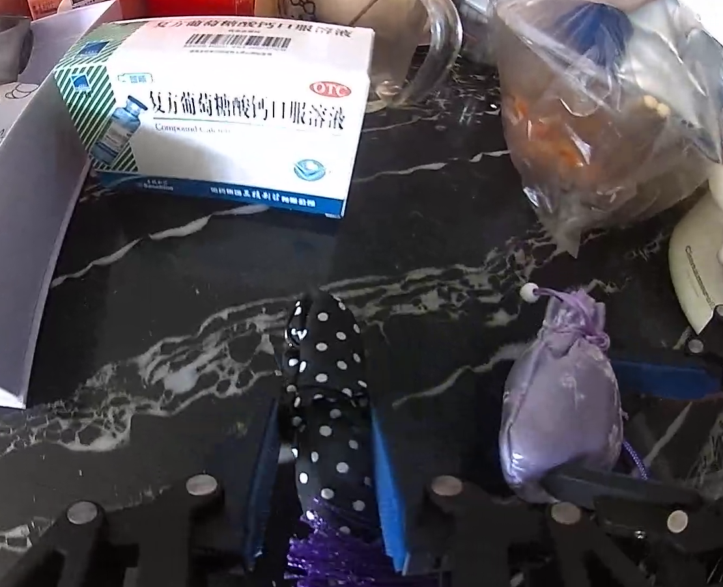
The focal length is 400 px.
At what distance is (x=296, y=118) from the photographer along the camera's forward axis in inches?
5.56

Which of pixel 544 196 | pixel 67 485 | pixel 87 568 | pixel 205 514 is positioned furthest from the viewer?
pixel 544 196

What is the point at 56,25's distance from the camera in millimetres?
174

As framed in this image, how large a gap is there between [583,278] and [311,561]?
198 mm

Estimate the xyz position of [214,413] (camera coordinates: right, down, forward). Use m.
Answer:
(-0.054, 0.045, 0.138)

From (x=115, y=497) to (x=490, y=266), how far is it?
196mm

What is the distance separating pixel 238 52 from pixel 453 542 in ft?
0.52

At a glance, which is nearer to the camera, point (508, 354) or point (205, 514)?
point (205, 514)

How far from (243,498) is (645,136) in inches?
8.36

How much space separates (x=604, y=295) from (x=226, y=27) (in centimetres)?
23.4

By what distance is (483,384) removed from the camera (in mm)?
164

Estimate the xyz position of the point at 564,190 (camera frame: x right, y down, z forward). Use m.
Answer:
(0.111, -0.056, 0.194)

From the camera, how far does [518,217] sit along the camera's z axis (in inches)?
8.53

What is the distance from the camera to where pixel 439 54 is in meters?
0.16

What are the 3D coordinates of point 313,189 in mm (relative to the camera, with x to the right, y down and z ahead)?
(-21, -47, 175)

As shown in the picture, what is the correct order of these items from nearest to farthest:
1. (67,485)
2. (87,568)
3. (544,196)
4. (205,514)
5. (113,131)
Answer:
(87,568), (205,514), (67,485), (113,131), (544,196)

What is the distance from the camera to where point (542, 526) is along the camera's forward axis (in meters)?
0.07

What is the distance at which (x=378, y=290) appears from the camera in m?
0.18

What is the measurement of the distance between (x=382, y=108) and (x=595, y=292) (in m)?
0.17

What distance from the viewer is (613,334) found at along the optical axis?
0.19 metres

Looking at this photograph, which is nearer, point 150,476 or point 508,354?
point 150,476

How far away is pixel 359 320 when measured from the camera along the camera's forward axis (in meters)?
0.17

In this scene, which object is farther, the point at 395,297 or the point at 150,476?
the point at 395,297
